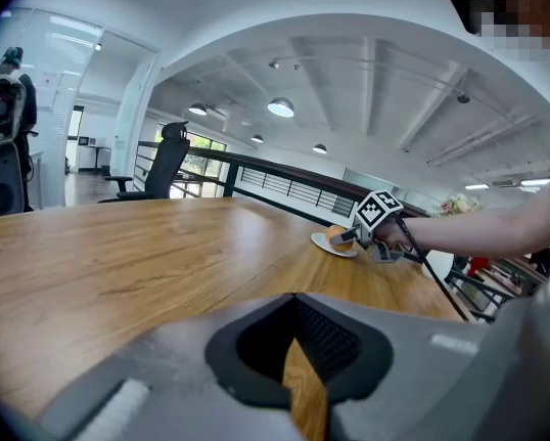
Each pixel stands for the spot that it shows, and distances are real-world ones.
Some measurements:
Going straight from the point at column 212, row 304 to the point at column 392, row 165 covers 674.0 centimeters.
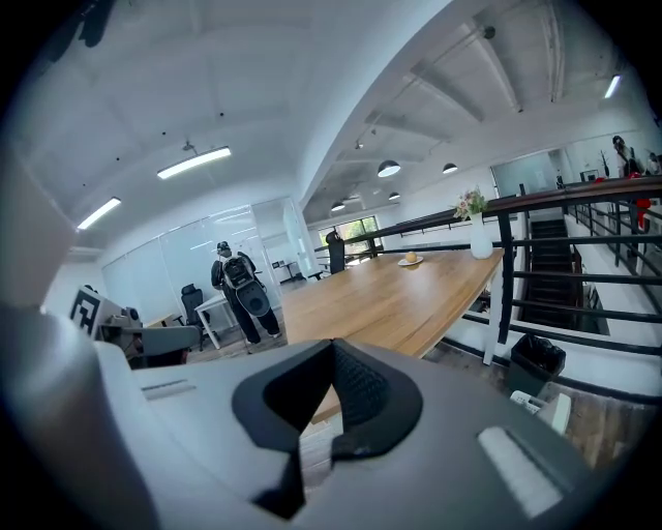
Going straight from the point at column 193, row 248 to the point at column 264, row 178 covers 225.1 centimeters.
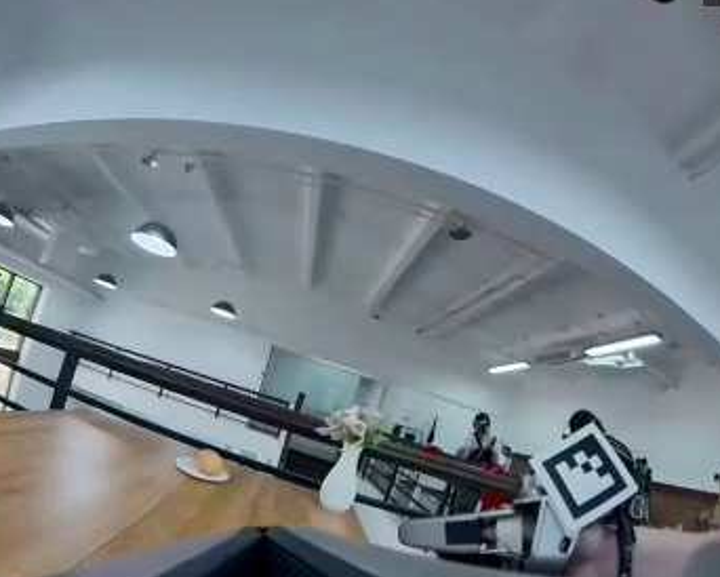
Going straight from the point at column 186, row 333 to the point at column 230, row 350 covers 107.1 centimeters.
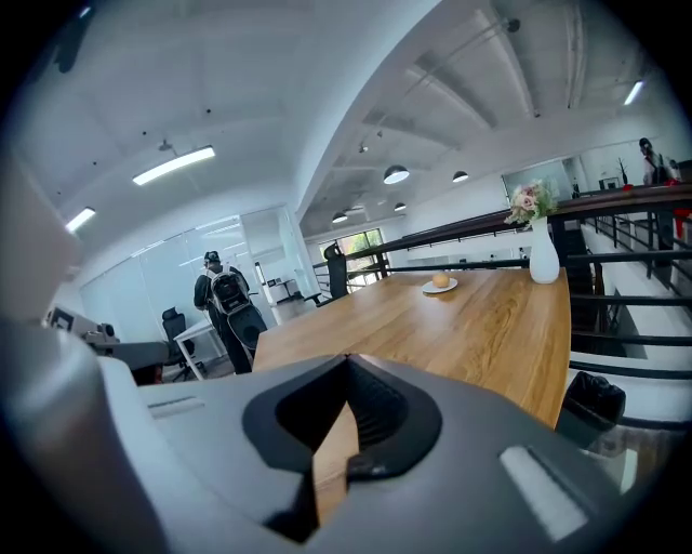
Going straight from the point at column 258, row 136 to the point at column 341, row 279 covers 290.2 centimeters.
